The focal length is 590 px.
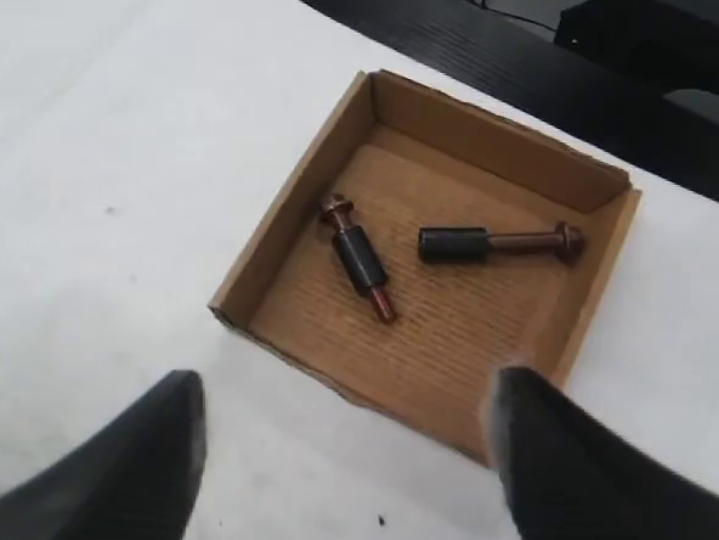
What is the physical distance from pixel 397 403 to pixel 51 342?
175 mm

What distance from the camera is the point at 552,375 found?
26.0cm

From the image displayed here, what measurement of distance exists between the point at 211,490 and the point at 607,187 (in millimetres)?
238

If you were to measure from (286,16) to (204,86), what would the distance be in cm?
7.1

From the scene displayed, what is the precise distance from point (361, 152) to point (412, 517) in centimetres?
19.0

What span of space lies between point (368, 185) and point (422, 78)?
0.08 m

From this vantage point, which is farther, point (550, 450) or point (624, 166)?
point (624, 166)

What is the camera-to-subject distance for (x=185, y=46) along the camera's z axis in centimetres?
36.1

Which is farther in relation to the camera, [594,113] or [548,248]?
[594,113]

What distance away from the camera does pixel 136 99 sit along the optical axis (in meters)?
0.35

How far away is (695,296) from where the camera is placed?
0.31 metres

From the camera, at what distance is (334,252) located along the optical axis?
1.035 feet

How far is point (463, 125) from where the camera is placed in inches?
12.30

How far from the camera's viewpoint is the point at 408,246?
0.32 metres

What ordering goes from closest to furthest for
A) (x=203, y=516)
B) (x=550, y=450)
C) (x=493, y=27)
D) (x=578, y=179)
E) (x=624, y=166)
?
(x=550, y=450) → (x=203, y=516) → (x=578, y=179) → (x=624, y=166) → (x=493, y=27)

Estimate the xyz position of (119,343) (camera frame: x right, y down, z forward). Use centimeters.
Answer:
(-12.0, 3.7, 30.0)

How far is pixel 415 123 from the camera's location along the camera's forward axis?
1.076 feet

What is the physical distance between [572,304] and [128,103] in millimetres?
270

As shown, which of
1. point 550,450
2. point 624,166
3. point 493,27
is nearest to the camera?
point 550,450

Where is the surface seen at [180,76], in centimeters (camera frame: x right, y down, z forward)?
(-10.8, -11.7, 35.4)

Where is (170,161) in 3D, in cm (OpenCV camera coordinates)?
(-10.7, -6.2, 33.5)

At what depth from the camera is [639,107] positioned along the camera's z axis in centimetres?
35.2
